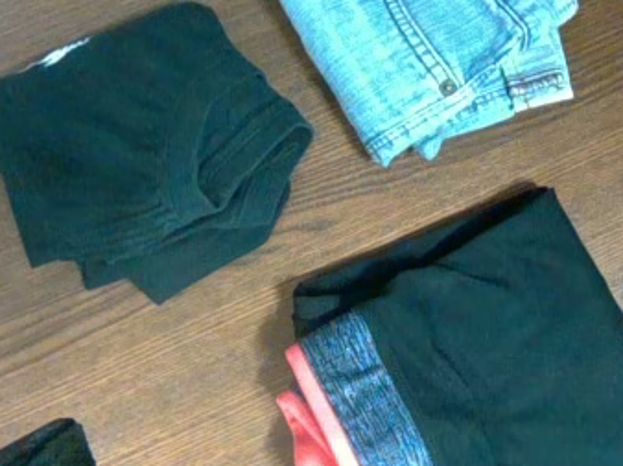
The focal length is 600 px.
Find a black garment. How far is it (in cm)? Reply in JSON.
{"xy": [529, 385], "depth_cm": 33.4}
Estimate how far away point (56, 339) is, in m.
0.35
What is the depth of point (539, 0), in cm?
34.1
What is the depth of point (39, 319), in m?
0.35
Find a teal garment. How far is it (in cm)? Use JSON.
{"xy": [148, 137], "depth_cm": 33.8}
